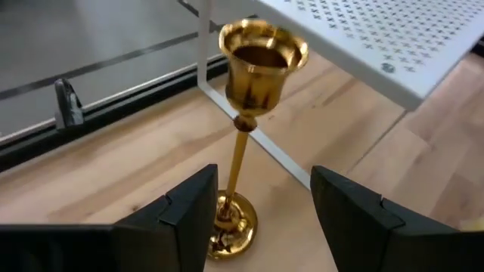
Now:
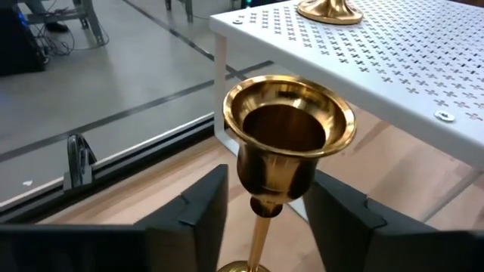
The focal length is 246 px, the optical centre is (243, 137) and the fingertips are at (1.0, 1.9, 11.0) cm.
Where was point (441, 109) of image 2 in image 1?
[387, 62]
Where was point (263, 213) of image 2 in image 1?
[242, 128]
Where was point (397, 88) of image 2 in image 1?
[357, 43]
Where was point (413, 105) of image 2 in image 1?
[366, 58]
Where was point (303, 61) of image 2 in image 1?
[282, 15]
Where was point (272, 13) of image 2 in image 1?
out of view
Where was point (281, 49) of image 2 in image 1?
[263, 2]
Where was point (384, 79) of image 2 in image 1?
[347, 35]
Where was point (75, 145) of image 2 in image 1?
[62, 88]
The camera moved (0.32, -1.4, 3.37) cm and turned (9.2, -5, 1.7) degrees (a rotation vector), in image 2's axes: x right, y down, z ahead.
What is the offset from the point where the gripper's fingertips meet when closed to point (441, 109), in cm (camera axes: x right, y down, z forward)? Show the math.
Same point in image 1: (387, 62)
Lens distortion: small
Corrected for the turn = (387, 62) rotated by (-9.2, 5, -1.7) degrees = (409, 96)
Shift in x = 409 - 441 = -32 px
Pixels from centre = 409 - 243 = 166 px
Depth = (focal length * move right - pixels from centre * move ahead) / shift = (246 * 0.32 - 166 * 3.37) / (-32) = (78.72 - 559.42) / (-32) = -480.7 / (-32) = 15.0 cm
Right of the camera = (x - centre x) * depth / focal length = (441 - 243) * 15.0 / 246 = 12.1 cm
Down from the camera = (y - centre y) * depth / focal length = (109 - 137) * 15.0 / 246 = -1.7 cm
Offset = (right, down, depth) - fingertips = (12.1, -1.7, 15.0) - (1.0, 1.9, 11.0) = (11.1, -3.6, 4.0) cm
Would the fingertips close on that exact spot? no
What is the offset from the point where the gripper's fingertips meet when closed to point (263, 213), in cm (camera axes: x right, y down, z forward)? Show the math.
Same point in image 1: (242, 128)
Lens distortion: small
Corrected for the turn = (242, 128) rotated by (-9.2, 5, -1.7) degrees = (264, 167)
Shift in y = 167 - 213 = -46 px
Pixels from centre = 167 - 137 = 30 px
Depth = (focal length * move down - pixels from centre * move ahead) / shift = (246 * (-1.4) - 30 * 3.37) / (-46) = (-344.4 - 101.1) / (-46) = -445.5 / (-46) = 9.7 cm
Right of the camera = (x - centre x) * depth / focal length = (263 - 243) * 9.7 / 246 = 0.8 cm
Down from the camera = (y - centre y) * depth / focal length = (213 - 137) * 9.7 / 246 = 3.0 cm
Offset = (right, down, depth) - fingertips = (0.8, 3.0, 9.7) - (1.0, 1.9, 11.0) = (-0.2, 1.1, -1.3) cm
Would the fingertips close on that exact spot? yes
